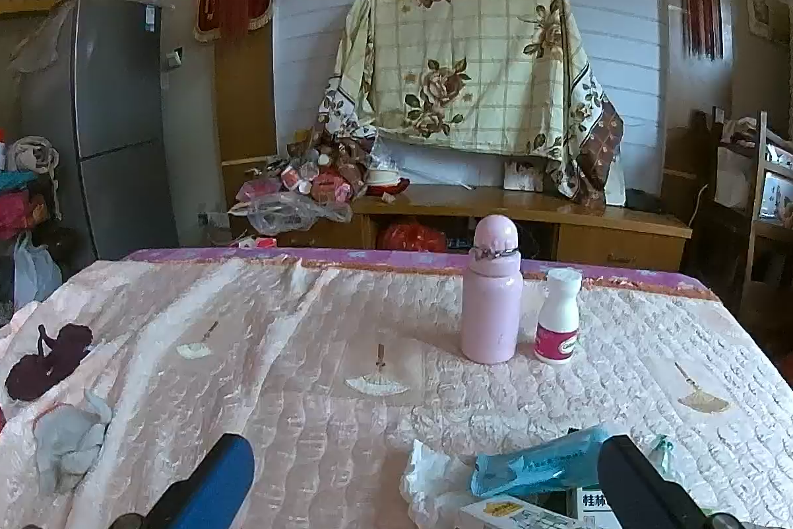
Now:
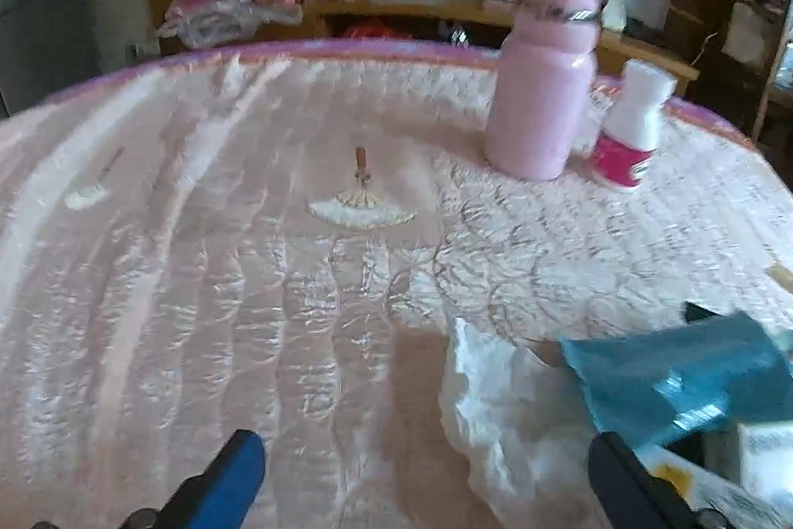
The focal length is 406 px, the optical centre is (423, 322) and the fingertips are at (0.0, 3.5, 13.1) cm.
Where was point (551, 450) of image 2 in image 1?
[449, 496]
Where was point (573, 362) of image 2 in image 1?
[479, 462]
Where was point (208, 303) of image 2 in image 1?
[283, 427]
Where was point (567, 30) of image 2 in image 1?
[496, 264]
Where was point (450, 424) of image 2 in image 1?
[402, 486]
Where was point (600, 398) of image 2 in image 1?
[487, 477]
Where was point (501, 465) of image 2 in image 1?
[422, 501]
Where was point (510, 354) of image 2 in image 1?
[446, 460]
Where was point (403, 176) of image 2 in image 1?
[405, 365]
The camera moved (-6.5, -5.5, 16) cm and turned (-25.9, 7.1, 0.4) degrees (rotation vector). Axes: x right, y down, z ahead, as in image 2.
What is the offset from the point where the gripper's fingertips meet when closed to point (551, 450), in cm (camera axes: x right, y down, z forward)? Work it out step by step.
Match in image 1: (449, 496)
Lens distortion: small
Without the rotation = (449, 496) rotated by (25.9, -7.1, -0.4) degrees = (398, 303)
Shift in x = 398 - 551 = -153 px
Pixels from centre = 398 - 423 = -25 px
Depth = (focal length * move right - pixels from centre * move ahead) / shift = (406 * (-6.5) - (-25) * 16) / (-153) = (-2639 - (-400)) / (-153) = -2239 / (-153) = 14.6 cm
Right of the camera: about 4.9 cm
Down from the camera: about 4.9 cm
Offset = (right, down, depth) - fingertips = (4.9, 4.9, 14.6) - (0.0, 3.5, 13.1) = (4.9, 1.4, 1.5) cm
If I closed now, would that point be between the fingertips? maybe
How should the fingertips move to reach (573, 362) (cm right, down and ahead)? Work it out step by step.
Match in image 1: (479, 462)
Lens distortion: small
Without the rotation = (479, 462) rotated by (25.9, -7.1, -0.4) degrees = (426, 272)
Shift in x = 426 - 573 = -147 px
Pixels from centre = 426 - 423 = 3 px
Depth = (focal length * move right - pixels from centre * move ahead) / shift = (406 * (-6.5) - 3 * 16) / (-147) = (-2639 - 48) / (-147) = -2687 / (-147) = 18.3 cm
Right of the camera: about 7.1 cm
Down from the camera: about 1.9 cm
Offset = (right, down, depth) - fingertips = (7.1, 1.9, 18.3) - (0.0, 3.5, 13.1) = (7.1, -1.6, 5.2) cm
If I closed now, would that point be between the fingertips? no
